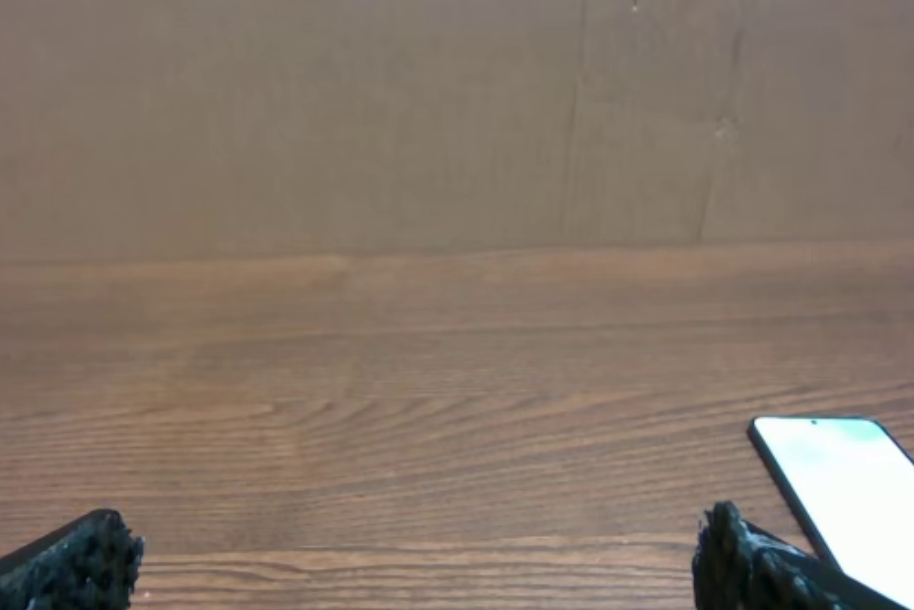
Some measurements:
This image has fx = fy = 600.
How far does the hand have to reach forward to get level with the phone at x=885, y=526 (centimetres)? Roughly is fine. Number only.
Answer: 15
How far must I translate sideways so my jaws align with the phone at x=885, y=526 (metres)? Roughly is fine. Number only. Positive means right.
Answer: +0.23
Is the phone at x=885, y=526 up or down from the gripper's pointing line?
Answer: down
